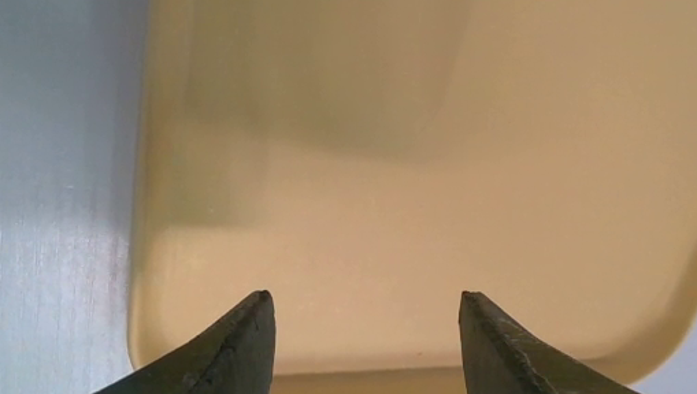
- Of the point at (493, 237) and the point at (119, 145), which sits deeper in the scene?
- The point at (493, 237)
- Of the point at (270, 246) and the point at (132, 7), which sits deeper in the scene?
- The point at (270, 246)
- Of the point at (151, 375) and the point at (147, 44), which sits deeper in the scene?
- The point at (147, 44)
- Is the point at (65, 225) less than 3 in from the camera? Yes or no?
- No
- Based on this photo, what's the distance between the point at (270, 246) and the point at (119, 145)? Answer in inches. Roughly is fine.
- 2 in
- Taking depth into account, what's the distance between the point at (151, 375) and the point at (147, 44)? Answer in inches. Roughly is fine.
- 3 in
- Estimate the true distance between the point at (493, 237) and the point at (65, 225). Answer in inches. Roughly is fine.
- 5 in
